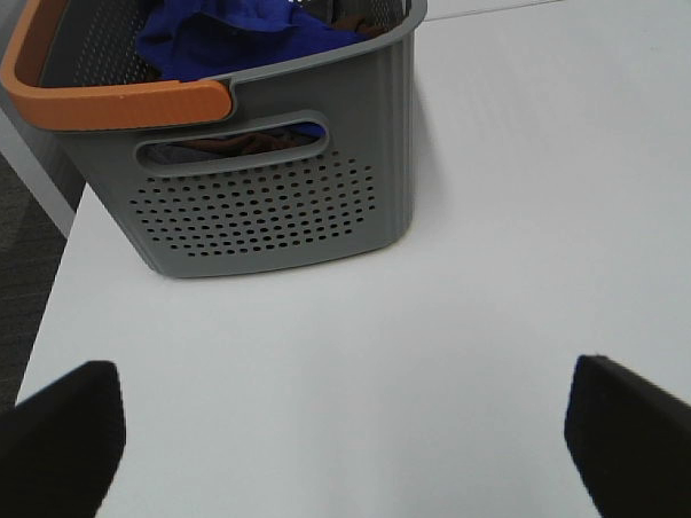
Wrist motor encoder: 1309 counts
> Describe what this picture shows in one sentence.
A grey perforated basket with an orange handle, holding blue and brown cloth, sits on a white table, with two dark gripper fingers at the lower edges of the view.
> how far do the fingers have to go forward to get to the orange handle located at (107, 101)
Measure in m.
About 0.220 m.
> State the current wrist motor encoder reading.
1309 counts
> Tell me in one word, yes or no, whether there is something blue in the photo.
Yes
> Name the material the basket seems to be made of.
Plastic
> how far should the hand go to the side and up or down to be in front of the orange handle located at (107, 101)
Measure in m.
Left: 0.127 m and up: 0.038 m.
